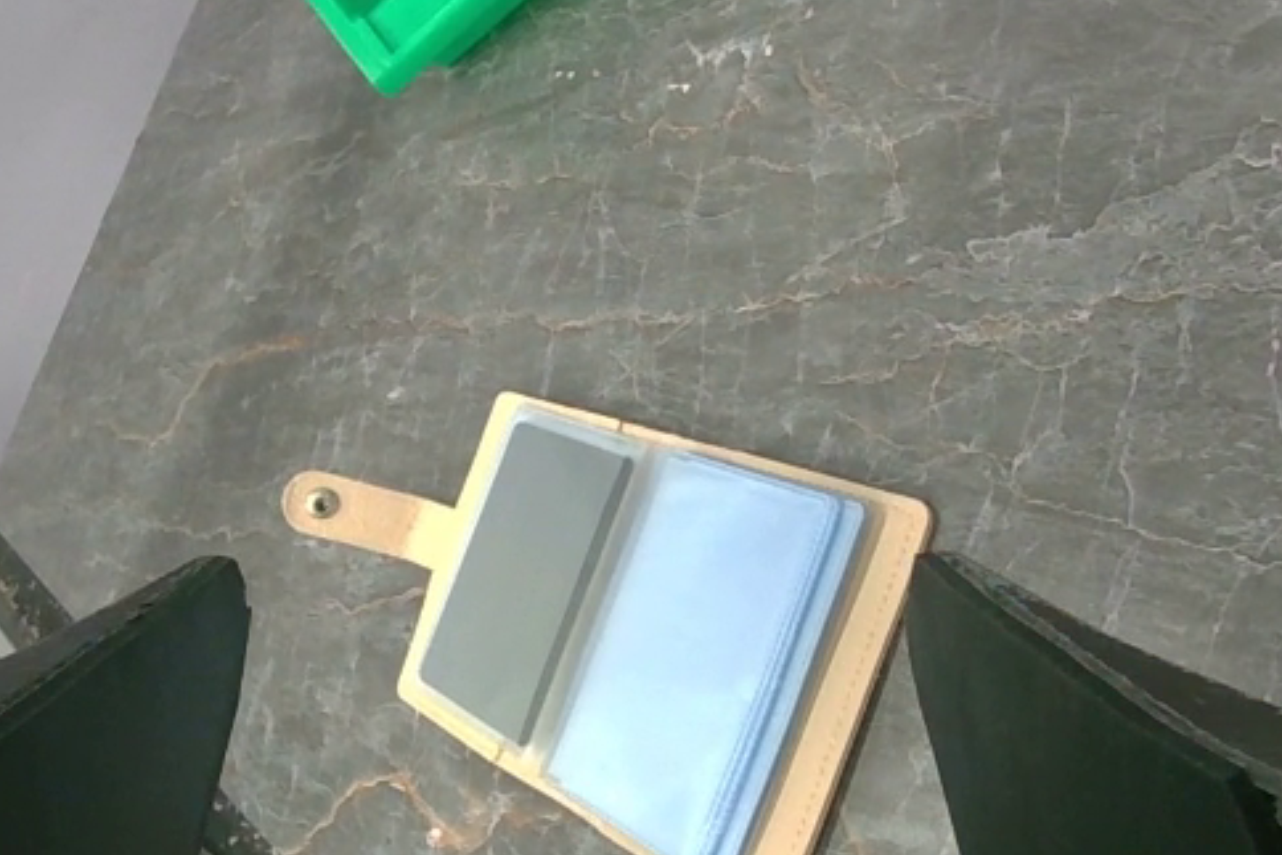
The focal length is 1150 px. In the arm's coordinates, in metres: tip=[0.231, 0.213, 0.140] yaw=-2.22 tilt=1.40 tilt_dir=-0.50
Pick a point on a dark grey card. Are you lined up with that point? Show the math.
Dark grey card: pixel (554, 488)
Where the gripper would land, going straight down: (995, 735)
Error right in the image ≈ -0.116 m
Error up in the image ≈ 0.087 m
Image right, in the arm's axes = (cos(yaw), sin(yaw)) = (cos(-2.22), sin(-2.22)) = (-0.605, -0.797)
Image up, in the arm's axes = (-sin(yaw), cos(yaw)) = (0.797, -0.605)
Move = error right × image right + error up × image up = -0.116 × (-0.605, -0.797) + 0.087 × (0.797, -0.605) = (0.140, 0.040) m
New position = tip + move = (0.231, 0.213) + (0.140, 0.040) = (0.371, 0.253) m
Length of the move = √(0.140² + 0.040²) = 0.146 m
Lined up (within 0.02 m)? 0.146 ≥ 0.02, so no
